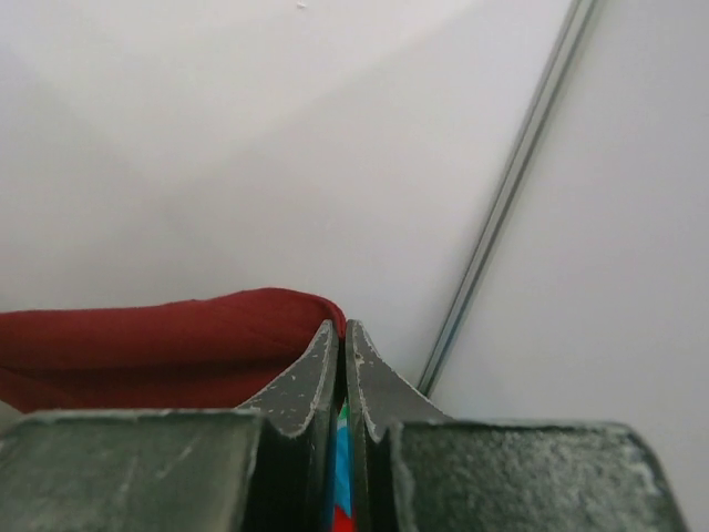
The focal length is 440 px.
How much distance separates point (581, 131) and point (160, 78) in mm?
622

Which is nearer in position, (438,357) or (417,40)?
(417,40)

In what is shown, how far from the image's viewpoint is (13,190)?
733 mm

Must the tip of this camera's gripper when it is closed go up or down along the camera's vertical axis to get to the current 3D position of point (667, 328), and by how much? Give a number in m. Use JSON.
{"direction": "down", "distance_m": 0.038}

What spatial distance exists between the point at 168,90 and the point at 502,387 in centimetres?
69.1

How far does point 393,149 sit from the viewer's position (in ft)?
2.34

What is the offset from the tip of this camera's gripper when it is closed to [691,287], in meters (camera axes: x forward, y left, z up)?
(0.259, -0.325, 0.003)

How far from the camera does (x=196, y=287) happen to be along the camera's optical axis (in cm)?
83.6

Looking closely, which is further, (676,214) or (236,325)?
(676,214)

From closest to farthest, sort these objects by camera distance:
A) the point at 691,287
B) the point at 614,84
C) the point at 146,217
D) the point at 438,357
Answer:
1. the point at 691,287
2. the point at 614,84
3. the point at 146,217
4. the point at 438,357

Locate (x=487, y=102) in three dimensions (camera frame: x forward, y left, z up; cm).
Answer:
(68.0, -21.0, 26.3)

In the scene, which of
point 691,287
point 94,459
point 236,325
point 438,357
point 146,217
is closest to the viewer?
point 94,459

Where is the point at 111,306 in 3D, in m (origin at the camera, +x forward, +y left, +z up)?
(0.853, 0.481, -0.072)

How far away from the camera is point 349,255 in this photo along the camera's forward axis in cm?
81.0

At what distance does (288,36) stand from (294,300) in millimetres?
572

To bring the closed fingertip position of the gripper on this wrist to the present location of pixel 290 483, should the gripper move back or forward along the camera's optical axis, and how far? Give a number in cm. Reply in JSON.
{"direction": "back", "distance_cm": 10.4}

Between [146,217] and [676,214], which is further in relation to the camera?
[146,217]

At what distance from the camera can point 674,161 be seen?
0.45 meters

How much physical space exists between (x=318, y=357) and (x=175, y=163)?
2.315 ft

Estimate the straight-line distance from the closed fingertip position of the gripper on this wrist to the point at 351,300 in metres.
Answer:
0.71

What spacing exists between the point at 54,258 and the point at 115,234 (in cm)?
13.5

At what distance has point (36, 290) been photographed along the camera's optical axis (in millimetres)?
831

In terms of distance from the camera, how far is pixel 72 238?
0.78m

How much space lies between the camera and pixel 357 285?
844mm

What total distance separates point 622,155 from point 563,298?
189 millimetres

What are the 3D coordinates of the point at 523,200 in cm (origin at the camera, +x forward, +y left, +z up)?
(71.3, -27.9, 11.5)

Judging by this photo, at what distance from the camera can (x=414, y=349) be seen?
0.93m
